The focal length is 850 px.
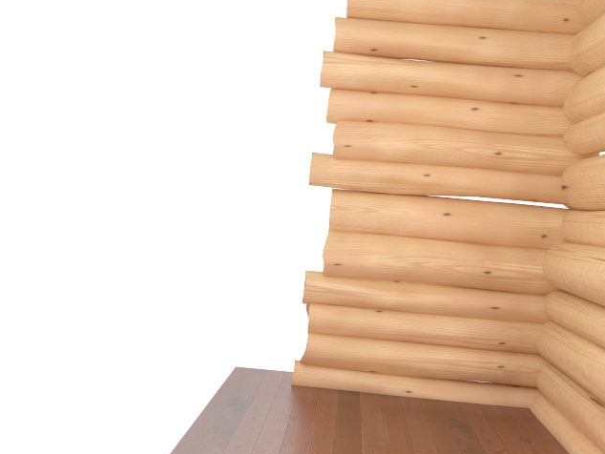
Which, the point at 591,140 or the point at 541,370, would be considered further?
the point at 541,370

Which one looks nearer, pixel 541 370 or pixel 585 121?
pixel 585 121

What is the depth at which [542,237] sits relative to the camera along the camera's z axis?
26.8 ft

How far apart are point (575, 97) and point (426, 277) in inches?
85.3

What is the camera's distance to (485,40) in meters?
8.05

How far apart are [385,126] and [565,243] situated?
80.5 inches

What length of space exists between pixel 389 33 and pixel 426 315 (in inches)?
108

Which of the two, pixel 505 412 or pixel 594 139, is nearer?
pixel 594 139

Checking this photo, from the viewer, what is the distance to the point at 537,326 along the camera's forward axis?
26.9 ft

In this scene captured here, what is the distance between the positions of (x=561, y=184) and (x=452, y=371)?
2.09 m

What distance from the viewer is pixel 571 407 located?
6.91 meters

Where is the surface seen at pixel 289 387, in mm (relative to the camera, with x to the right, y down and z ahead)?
(-124, 1566, 8226)

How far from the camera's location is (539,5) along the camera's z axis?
8.00m

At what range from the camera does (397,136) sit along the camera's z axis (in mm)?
8169

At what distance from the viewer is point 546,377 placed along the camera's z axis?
7.94 metres

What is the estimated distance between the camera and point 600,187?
22.3 ft

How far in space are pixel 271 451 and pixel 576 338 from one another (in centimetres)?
287

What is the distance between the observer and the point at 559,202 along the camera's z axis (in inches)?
324

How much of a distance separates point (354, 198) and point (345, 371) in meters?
1.71

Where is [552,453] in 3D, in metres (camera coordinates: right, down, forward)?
(1.97, 1.78, 6.60)

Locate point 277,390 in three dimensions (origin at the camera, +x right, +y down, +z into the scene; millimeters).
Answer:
(-240, 1561, 8058)
